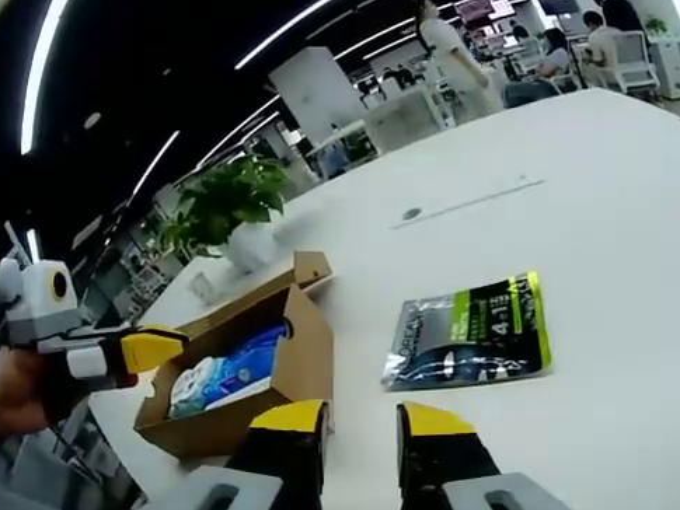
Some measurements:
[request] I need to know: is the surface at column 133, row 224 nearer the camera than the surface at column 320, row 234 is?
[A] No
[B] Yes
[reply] A
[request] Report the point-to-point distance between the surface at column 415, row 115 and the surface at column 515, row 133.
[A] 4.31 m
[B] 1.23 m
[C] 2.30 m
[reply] B
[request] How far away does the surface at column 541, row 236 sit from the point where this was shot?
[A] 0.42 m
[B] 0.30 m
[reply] B
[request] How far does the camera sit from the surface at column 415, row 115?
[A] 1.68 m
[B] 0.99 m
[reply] A
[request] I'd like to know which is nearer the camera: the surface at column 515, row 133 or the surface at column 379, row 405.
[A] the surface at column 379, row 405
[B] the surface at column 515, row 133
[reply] A
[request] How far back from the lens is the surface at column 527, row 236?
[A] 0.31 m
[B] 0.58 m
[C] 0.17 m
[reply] A
